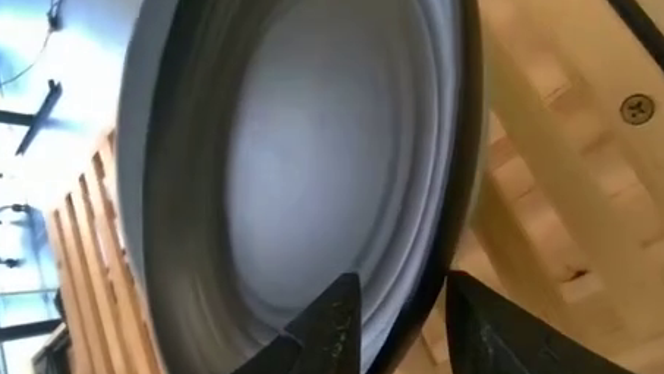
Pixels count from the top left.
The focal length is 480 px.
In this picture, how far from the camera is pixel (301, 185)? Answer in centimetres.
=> 17.0 centimetres
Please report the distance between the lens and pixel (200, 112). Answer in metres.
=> 0.216 metres
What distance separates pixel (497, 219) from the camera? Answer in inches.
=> 6.3 inches
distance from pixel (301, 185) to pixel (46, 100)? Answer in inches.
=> 137.5 inches
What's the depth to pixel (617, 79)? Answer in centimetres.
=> 14.0 centimetres
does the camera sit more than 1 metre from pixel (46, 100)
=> Yes
